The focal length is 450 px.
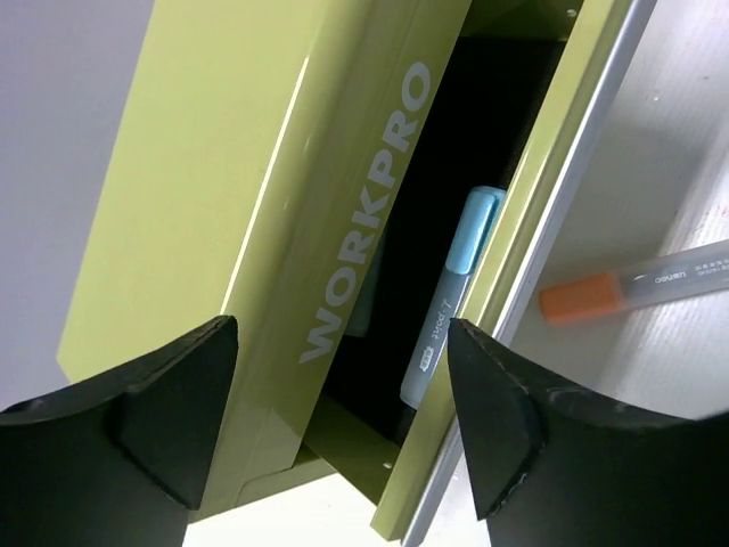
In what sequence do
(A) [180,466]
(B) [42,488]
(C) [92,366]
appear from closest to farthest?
1. (B) [42,488]
2. (A) [180,466]
3. (C) [92,366]

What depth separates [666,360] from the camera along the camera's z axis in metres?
0.244

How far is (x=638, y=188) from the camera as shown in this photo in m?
0.261

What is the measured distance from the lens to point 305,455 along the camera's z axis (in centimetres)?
22.4

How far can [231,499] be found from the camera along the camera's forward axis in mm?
191

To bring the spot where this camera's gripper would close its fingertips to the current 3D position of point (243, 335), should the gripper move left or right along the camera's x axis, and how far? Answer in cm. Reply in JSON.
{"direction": "left", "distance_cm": 3.6}

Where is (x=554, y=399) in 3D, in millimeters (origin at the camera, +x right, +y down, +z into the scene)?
(35, 22, 80)

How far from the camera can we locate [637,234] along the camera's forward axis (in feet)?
0.852

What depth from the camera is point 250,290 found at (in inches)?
6.27

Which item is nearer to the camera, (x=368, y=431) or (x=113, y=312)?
(x=113, y=312)

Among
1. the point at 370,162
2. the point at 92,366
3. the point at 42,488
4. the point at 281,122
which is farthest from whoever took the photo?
the point at 92,366

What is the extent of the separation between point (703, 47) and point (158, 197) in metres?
0.302

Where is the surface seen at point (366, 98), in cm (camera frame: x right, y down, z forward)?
(0.4, -6.4, 15.8)

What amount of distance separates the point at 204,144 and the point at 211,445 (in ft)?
0.380

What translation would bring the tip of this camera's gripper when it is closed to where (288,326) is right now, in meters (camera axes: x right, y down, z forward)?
(-0.021, 0.002, 0.024)

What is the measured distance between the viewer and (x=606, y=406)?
75mm

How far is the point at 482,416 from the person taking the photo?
0.107 metres

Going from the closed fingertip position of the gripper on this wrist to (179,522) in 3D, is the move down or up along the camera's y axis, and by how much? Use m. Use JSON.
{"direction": "down", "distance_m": 0.041}

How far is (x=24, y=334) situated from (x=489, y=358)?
1.894 ft

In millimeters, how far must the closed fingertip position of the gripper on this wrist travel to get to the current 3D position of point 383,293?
113

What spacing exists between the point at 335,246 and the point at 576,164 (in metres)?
0.094

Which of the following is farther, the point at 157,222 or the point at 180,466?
the point at 157,222

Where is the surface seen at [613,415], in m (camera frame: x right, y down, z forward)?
(0.040, 0.021, 0.068)

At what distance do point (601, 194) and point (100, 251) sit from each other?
289 mm

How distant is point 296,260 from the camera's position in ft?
0.538

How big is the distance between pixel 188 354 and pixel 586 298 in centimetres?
23.0

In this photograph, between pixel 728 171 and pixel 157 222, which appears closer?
pixel 157 222
